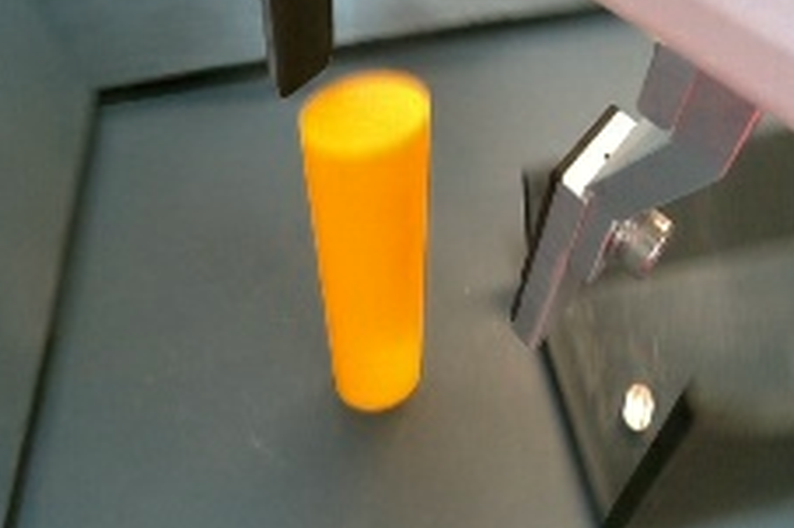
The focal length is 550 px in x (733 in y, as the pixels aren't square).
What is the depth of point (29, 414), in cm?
21.3
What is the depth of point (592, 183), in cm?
10.8
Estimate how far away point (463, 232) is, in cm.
25.6
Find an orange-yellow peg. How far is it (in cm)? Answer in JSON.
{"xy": [365, 138], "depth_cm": 13.9}
